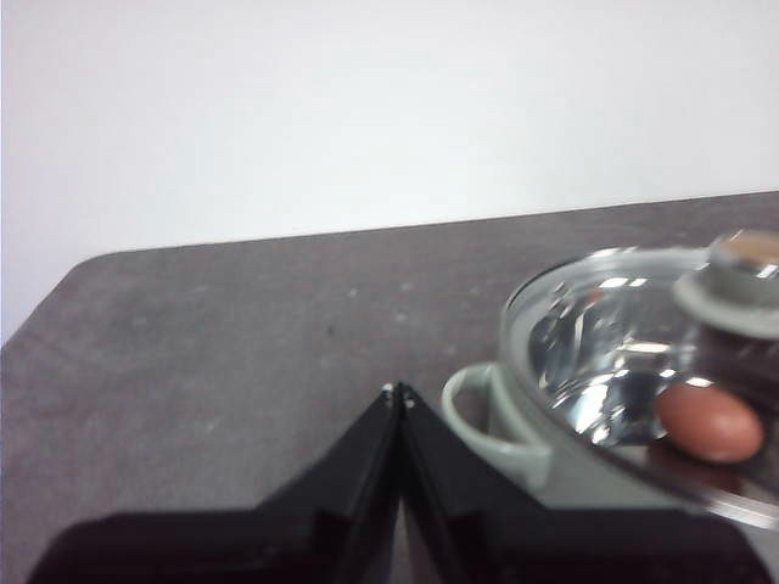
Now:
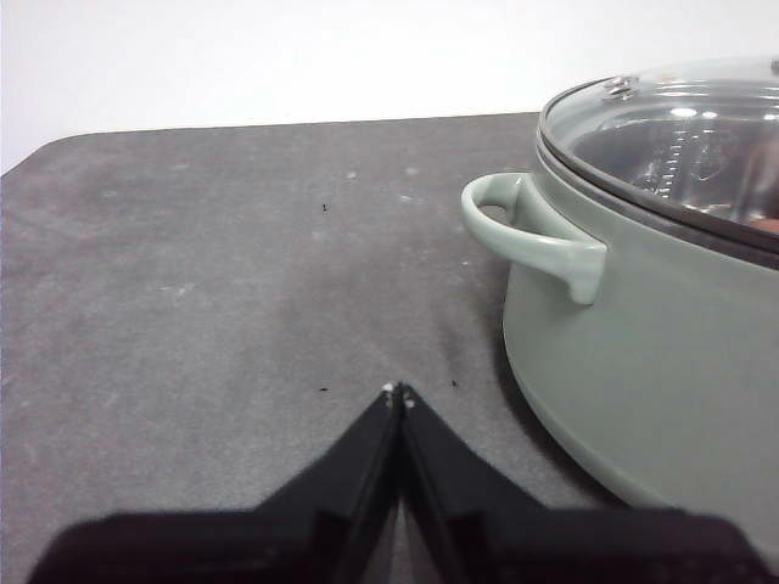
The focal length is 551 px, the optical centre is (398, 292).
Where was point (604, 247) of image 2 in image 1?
[548, 450]
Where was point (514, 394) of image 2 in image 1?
hidden
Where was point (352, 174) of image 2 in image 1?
[353, 292]
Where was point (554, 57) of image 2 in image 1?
[530, 169]
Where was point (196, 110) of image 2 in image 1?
[212, 227]
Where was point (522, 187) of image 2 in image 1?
[490, 377]
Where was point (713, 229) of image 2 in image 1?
[616, 458]
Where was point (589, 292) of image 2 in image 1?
[539, 481]
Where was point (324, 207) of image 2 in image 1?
[330, 330]
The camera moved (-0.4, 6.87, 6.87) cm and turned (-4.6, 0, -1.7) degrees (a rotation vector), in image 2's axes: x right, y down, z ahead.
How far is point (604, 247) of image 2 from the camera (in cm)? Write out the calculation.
Match in image 1: (548, 450)
Lens distortion: small
Corrected for the turn = (548, 450) rotated by (4.6, 0, 1.7) degrees = (541, 407)
Disparity in y = 407 - 247 = 160 px
Pixels from centre = 407 - 292 = 115 px
Depth = (focal length × move down - pixels from centre × move ahead) / disparity = (551 × 6.87 - 115 × 6.87) / 160 = (3785.37 - 790.05) / 160 = 2995.32 / 160 = 18.7 cm
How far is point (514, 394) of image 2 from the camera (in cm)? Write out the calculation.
Match in image 1: hidden, so can't triangulate
Estimated depth ≈ 29.9 cm
